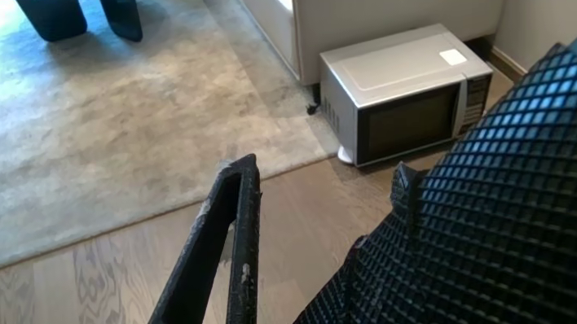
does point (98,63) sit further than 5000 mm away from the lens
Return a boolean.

False

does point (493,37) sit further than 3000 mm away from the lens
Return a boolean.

False

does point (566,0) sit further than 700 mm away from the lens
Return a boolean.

True

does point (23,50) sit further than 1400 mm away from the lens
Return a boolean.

True

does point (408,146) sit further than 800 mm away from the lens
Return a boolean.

True

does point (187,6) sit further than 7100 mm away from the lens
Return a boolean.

False

